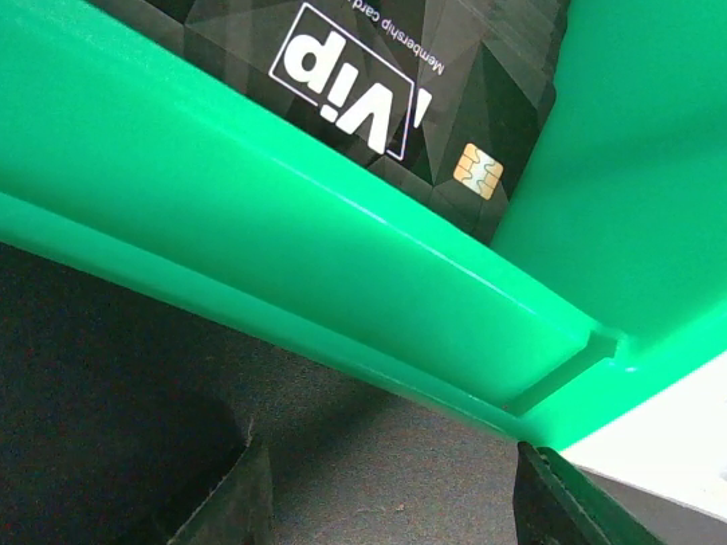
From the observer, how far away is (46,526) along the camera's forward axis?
0.272ft

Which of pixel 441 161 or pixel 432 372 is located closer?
pixel 432 372

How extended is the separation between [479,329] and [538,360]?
1.3 cm

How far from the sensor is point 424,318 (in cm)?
7.3

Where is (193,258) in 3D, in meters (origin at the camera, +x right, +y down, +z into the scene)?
(-0.020, -0.002, 0.063)

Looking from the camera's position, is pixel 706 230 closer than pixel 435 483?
Yes

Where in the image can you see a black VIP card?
(376, 65)

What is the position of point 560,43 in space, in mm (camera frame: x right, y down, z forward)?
(46, -54, 122)

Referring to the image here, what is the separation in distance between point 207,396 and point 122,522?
24mm

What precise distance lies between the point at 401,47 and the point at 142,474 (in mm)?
90

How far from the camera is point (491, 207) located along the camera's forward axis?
0.114m

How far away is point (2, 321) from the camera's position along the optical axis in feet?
0.271

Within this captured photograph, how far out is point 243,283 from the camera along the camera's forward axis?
66 millimetres

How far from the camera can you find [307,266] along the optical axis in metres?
0.066

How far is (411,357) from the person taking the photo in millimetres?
77

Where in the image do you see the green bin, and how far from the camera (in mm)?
[295,247], 64 mm

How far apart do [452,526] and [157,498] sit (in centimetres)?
6.6

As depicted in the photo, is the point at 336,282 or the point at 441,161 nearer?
the point at 336,282

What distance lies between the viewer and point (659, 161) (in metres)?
0.088
